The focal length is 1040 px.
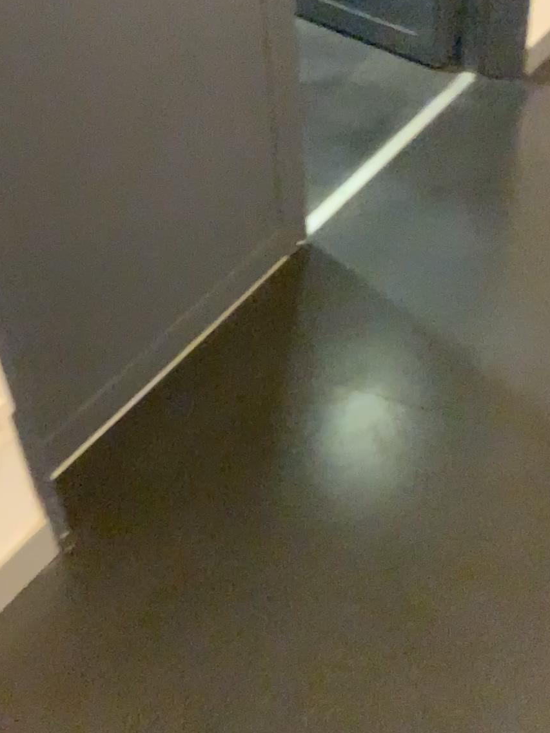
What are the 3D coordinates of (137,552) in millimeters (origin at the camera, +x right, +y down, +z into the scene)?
(-216, 291, 1634)

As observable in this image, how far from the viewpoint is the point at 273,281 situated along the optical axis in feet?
6.98

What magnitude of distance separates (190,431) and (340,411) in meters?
0.27

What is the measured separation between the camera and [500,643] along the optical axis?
1462 millimetres

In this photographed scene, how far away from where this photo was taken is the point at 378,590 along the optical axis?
5.06ft

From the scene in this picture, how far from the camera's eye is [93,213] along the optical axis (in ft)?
5.40

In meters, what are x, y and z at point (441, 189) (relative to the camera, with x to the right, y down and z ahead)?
(0.38, -0.40, 2.34)

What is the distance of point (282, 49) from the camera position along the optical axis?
190 cm

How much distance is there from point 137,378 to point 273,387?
0.25m

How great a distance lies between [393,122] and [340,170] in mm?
268

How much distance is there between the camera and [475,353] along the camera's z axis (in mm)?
1915

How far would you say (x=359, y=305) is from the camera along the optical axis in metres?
2.04

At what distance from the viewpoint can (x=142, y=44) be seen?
160 centimetres

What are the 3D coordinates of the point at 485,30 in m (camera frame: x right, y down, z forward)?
(0.54, -0.86, 2.63)

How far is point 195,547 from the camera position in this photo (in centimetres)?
163
